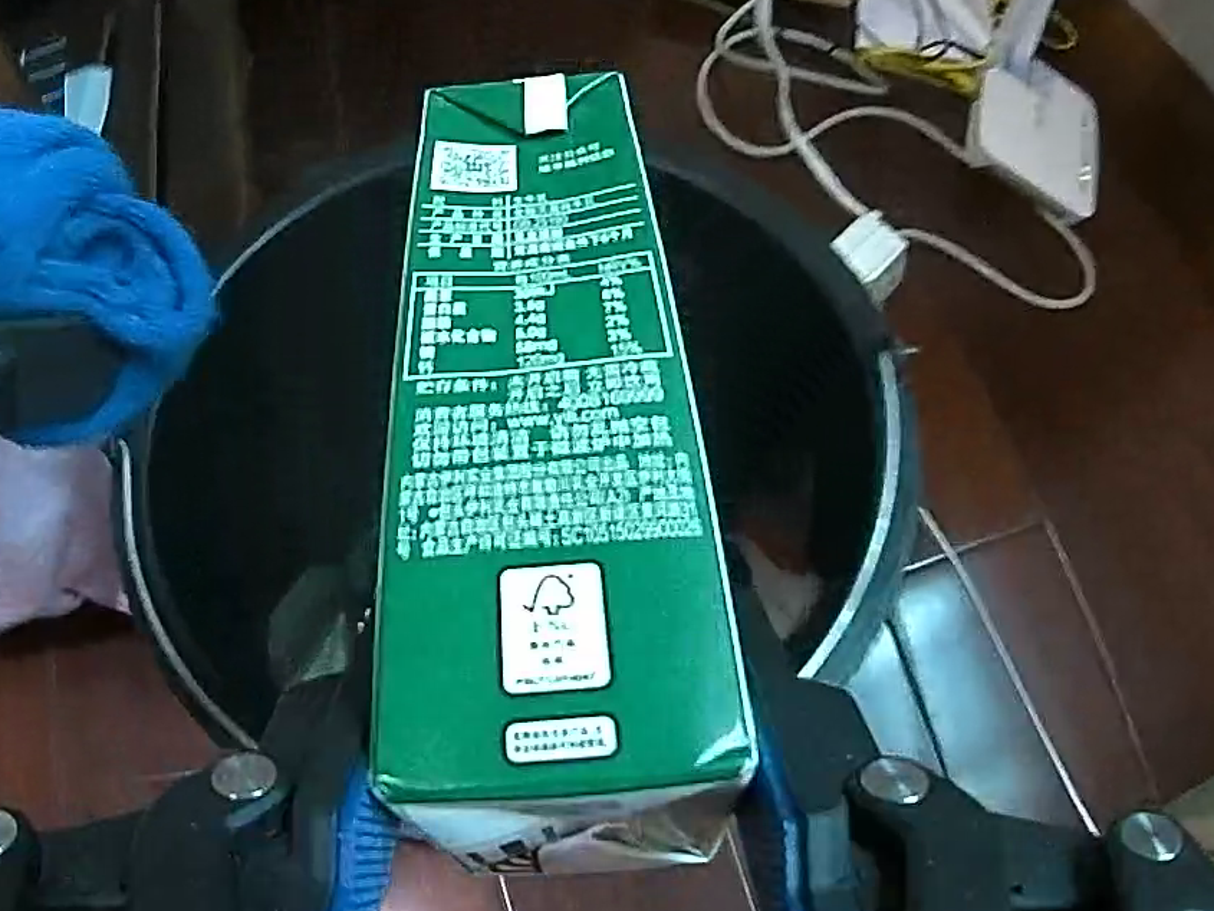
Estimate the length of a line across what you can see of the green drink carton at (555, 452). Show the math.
Real size ≈ 3.8 cm
Edges: (384, 476), (703, 432)
Size in the image = sqrt((703 - 384)^2 + (476 - 432)^2) = 322 px
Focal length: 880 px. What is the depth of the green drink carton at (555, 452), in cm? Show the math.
Depth = focal length * real size / size in the image = 880 * 3.8 / 322 = 10.4 cm
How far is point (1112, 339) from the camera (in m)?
0.541
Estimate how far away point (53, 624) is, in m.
0.468
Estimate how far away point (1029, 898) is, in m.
0.063
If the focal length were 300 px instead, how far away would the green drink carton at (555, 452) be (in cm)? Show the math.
Depth = focal length * real size / size in the image = 300 * 3.8 / 322 = 3.5 cm
